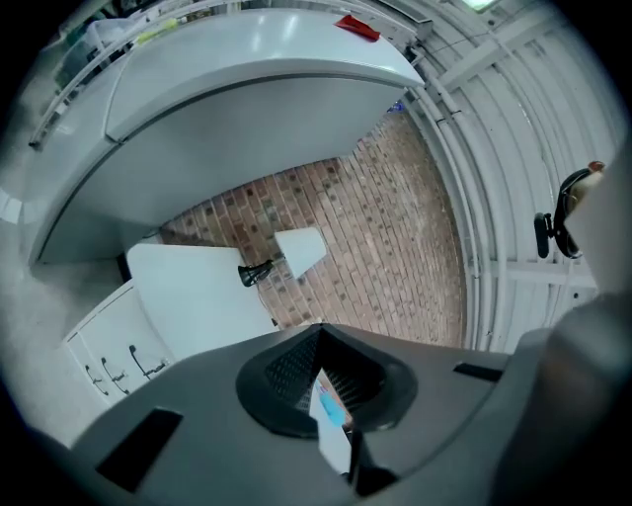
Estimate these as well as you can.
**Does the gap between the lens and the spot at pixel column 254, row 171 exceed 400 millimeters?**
yes

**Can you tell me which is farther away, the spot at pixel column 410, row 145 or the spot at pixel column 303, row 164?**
the spot at pixel column 410, row 145

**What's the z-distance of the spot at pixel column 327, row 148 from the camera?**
609 millimeters

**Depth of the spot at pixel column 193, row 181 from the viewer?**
409 millimeters

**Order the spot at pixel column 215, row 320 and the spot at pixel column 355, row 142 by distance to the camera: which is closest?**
the spot at pixel column 215, row 320

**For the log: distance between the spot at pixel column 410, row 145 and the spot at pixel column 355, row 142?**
753 millimeters

